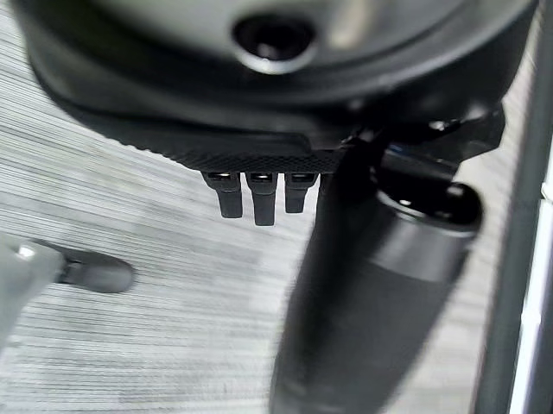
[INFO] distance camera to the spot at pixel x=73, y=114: 6 centimeters
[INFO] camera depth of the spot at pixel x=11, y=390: 44 centimeters
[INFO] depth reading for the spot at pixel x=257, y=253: 64 centimeters
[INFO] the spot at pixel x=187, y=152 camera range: 8 centimeters
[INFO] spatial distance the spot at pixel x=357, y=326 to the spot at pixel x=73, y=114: 8 centimeters
